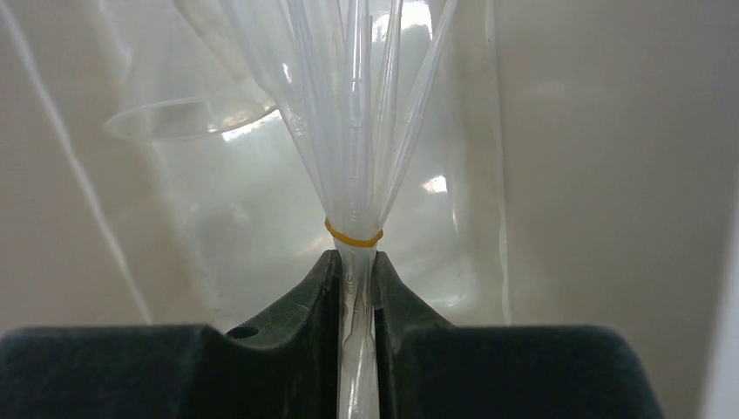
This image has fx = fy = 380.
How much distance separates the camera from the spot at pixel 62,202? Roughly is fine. roughly 151 mm
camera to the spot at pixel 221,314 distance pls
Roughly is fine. roughly 238 mm
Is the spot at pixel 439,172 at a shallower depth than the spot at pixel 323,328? nope
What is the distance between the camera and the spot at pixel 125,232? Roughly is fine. roughly 180 mm
